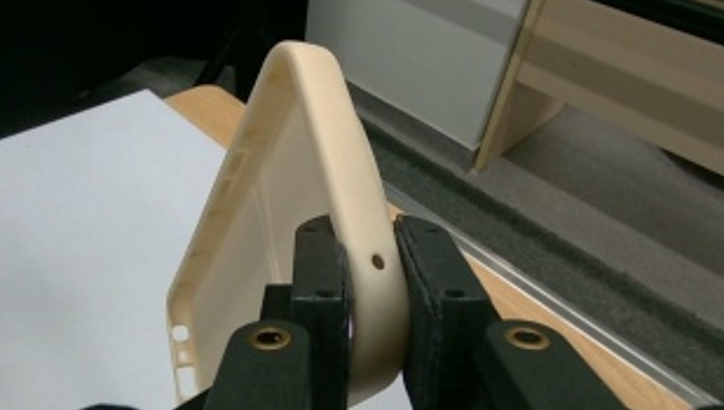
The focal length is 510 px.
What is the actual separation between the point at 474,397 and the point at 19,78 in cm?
139.0

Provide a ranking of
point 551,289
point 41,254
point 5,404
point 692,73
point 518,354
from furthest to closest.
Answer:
1. point 551,289
2. point 692,73
3. point 41,254
4. point 5,404
5. point 518,354

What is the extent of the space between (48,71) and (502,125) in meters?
1.269

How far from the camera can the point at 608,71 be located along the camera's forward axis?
51.28 inches

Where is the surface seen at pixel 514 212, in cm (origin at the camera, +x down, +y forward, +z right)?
(2.3, 157.2, 45.5)

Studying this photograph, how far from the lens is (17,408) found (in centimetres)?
32.9

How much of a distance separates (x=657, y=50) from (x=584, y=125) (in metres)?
0.798

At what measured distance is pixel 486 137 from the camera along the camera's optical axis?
1595 millimetres

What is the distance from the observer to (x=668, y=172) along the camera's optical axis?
1.823 m

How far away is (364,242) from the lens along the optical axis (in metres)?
0.093

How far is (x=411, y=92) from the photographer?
5.560 feet

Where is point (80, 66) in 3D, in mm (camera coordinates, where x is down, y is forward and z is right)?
(-359, 1275, -728)

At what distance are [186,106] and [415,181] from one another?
1042 mm

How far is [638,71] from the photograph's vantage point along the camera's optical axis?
125.6cm

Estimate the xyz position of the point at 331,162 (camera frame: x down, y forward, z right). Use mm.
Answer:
(-8, 102, -6)

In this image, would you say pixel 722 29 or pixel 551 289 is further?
pixel 551 289

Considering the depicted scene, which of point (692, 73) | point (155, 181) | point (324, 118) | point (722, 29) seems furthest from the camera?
point (692, 73)

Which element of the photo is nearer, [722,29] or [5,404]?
[5,404]

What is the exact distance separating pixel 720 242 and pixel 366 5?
128.2 centimetres

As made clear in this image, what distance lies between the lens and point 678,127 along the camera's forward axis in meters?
1.255

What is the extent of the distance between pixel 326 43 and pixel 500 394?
188.9cm

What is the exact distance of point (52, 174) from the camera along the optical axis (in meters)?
0.511

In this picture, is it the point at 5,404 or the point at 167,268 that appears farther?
the point at 167,268
